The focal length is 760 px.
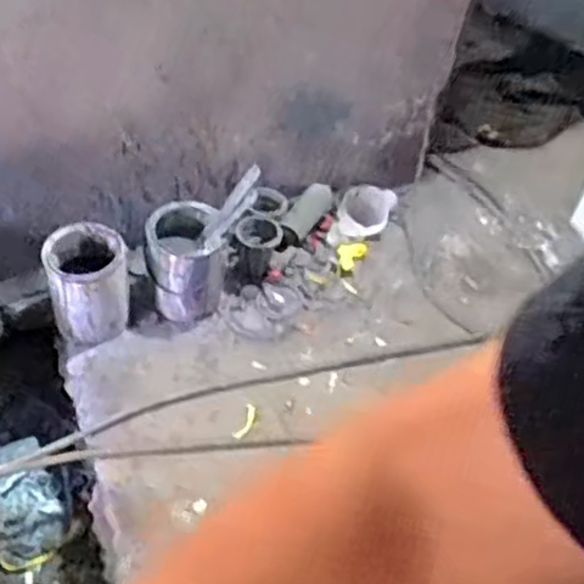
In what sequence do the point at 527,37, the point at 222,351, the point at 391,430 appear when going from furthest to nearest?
the point at 527,37
the point at 222,351
the point at 391,430

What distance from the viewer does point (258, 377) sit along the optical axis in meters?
1.585

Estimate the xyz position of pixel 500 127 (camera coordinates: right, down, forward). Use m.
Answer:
(0.587, -0.477, 2.403)

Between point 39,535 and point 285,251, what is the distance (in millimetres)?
845

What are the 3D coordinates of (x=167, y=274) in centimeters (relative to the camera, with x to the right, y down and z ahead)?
(-26.7, -3.8, 160.5)

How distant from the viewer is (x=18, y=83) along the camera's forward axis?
4.511 feet

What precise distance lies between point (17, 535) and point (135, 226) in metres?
0.732

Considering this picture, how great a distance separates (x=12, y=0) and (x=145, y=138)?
1.418ft

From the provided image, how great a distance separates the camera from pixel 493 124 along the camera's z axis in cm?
238.4

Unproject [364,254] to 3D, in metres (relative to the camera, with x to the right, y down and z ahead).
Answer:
(0.166, -0.089, 1.934)

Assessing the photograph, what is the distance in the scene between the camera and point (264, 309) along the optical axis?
1.745 metres

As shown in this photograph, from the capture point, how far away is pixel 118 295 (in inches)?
61.68

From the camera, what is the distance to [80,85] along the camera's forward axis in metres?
1.474

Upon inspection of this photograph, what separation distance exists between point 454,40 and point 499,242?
1.655 ft

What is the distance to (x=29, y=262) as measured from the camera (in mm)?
1641

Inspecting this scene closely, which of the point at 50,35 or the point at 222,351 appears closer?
the point at 50,35

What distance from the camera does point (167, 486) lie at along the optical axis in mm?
1355

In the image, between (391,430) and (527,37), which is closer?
(391,430)

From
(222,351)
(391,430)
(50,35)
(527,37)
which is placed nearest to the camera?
(391,430)

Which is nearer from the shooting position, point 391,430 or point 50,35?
point 391,430

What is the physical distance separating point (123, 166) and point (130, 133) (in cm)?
7.6

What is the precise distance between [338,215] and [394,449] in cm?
168.7

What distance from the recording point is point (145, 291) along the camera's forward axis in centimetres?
163.5
